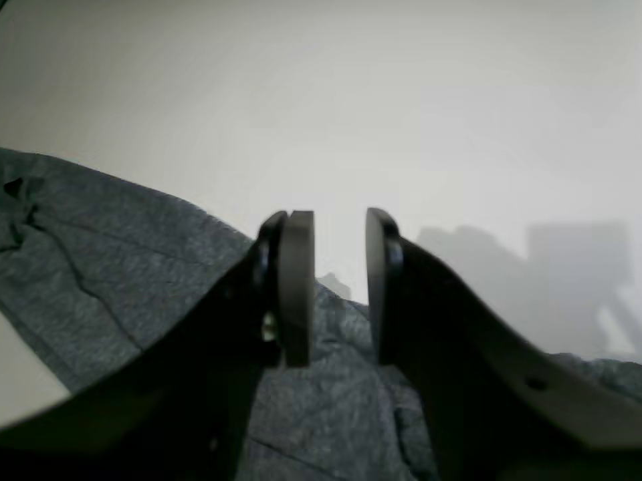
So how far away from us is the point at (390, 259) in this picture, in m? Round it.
about 0.09 m

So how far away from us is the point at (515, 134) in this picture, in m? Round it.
about 0.23 m

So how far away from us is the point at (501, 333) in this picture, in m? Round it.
about 0.06 m

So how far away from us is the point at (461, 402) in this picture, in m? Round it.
about 0.07 m

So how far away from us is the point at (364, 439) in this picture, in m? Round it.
about 0.21 m

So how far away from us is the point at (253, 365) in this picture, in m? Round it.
about 0.09 m

